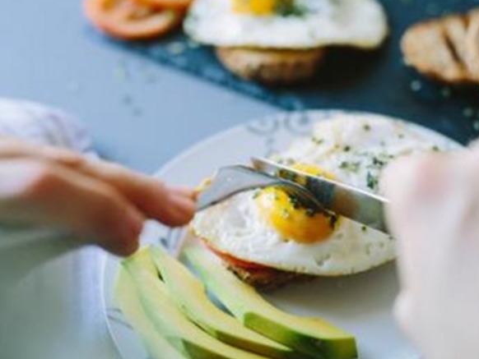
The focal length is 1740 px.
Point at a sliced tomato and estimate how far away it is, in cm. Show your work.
Pixel: (234, 259)
Edge pixels: (201, 240), (270, 269)
Size in the image = √((270 - 201)² + (269 - 240)²) = 75 px
True size ≈ 3.8 cm
Depth = focal length · true size / size in the image = 1740 · 3.8 / 75 = 88.2 cm
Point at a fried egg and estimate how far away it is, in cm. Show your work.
Pixel: (308, 228)
Edge pixels: (237, 258), (416, 131)
Size in the image = √((416 - 237)² + (258 - 131)²) = 219 px
True size ≈ 11.2 cm
Depth = focal length · true size / size in the image = 1740 · 11.2 / 219 = 89.0 cm
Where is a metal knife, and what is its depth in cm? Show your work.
Pixel: (332, 194)
Edge pixels: (252, 159), (383, 217)
Size in the image = √((383 - 252)² + (217 - 159)²) = 143 px
True size ≈ 6.8 cm
Depth = focal length · true size / size in the image = 1740 · 6.8 / 143 = 82.7 cm
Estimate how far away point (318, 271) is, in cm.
87.2
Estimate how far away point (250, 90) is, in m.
1.01
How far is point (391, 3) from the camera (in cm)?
106.4
